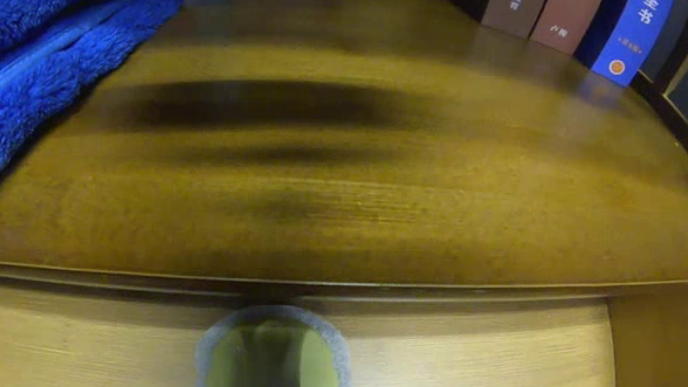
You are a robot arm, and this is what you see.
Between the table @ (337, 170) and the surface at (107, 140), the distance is 7.1 centimetres.
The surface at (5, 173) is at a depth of 8.7 centimetres.
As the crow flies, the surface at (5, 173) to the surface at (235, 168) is 7.9 centimetres.
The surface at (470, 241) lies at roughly 9.7 centimetres from the camera.
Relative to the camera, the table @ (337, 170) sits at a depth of 10.5 centimetres.
